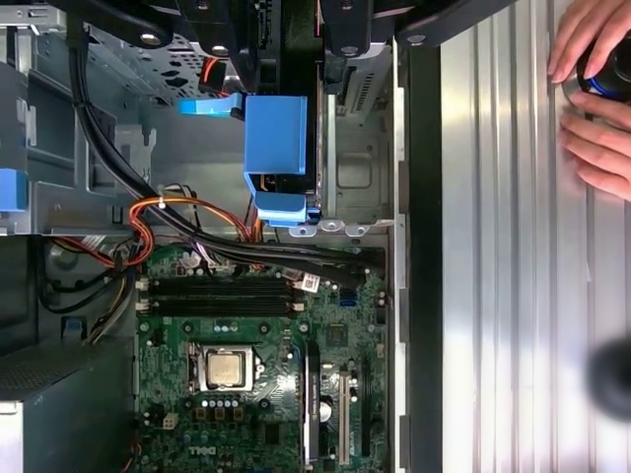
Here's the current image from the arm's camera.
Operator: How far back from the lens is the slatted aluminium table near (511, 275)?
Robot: 398 millimetres.
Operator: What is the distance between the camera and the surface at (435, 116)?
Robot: 225 millimetres.
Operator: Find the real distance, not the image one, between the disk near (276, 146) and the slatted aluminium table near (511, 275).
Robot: 357 millimetres.
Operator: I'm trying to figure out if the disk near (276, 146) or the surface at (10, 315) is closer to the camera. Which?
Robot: The disk near (276, 146).
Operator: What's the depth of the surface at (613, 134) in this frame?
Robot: 357 millimetres.
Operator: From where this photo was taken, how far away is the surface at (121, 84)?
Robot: 354 millimetres.
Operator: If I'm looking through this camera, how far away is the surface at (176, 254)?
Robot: 382 millimetres.
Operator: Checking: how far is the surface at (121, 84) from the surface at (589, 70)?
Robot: 440 millimetres.
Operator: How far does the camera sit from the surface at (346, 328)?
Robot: 379 millimetres.
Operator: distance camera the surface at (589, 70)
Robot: 369 millimetres.
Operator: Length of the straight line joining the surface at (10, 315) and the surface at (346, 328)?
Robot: 316 millimetres.
